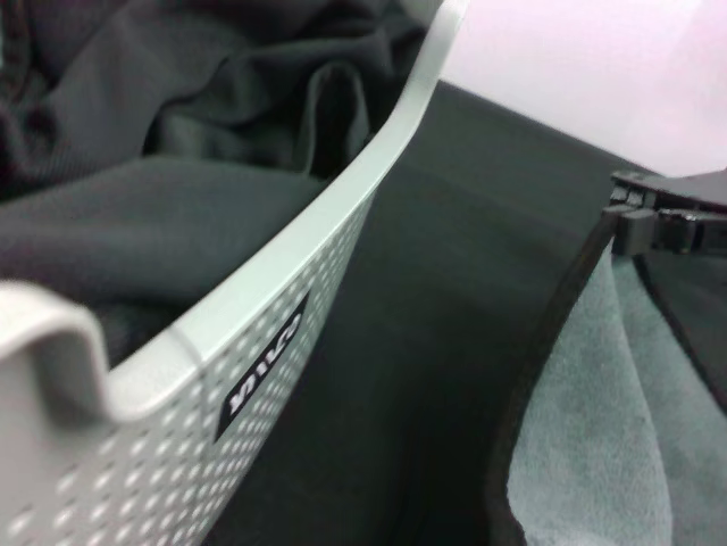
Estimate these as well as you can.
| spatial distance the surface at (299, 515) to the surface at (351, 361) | 9.1 centimeters |
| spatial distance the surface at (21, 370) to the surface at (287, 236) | 7.9 centimeters |
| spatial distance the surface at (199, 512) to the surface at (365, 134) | 12.1 centimeters |
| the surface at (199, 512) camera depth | 19.5 centimeters |
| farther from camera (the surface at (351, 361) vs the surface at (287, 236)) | The surface at (351, 361) |
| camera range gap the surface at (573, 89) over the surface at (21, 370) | 70.1 centimeters |
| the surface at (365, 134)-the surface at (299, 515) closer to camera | The surface at (365, 134) |
